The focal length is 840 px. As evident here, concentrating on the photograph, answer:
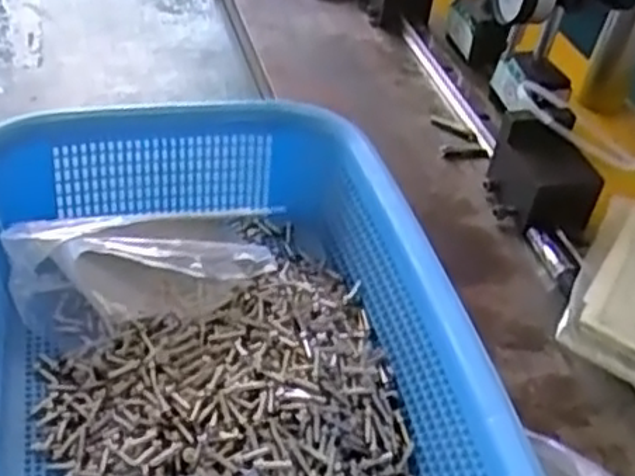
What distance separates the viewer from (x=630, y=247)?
45.4 cm

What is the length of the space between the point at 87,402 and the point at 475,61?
0.374 meters

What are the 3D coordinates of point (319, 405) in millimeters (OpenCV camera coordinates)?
(1, 70, 357)

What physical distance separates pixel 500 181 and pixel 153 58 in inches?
11.38

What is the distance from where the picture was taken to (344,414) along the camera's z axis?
0.363 meters

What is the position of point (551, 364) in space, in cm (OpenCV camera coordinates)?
(11.0, 6.0, 40.9)

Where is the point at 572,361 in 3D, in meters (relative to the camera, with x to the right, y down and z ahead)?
(0.121, 0.059, 0.413)

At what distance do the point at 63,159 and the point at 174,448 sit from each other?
0.585 feet

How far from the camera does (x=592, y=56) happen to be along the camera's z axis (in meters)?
0.565

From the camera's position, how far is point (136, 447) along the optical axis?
347mm

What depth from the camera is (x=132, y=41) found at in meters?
0.648

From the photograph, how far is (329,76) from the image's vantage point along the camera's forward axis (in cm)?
59.1

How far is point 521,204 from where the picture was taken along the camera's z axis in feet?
1.538

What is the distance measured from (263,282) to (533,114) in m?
0.185

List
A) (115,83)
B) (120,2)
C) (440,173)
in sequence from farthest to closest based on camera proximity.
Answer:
(120,2), (115,83), (440,173)

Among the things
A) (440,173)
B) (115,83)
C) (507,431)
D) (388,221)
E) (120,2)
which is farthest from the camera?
(120,2)

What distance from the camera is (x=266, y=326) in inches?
15.00

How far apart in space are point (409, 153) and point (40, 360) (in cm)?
25.4

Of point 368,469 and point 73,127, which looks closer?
point 368,469

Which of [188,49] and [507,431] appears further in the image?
[188,49]

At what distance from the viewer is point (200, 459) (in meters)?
0.342

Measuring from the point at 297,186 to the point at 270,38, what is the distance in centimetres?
19.9
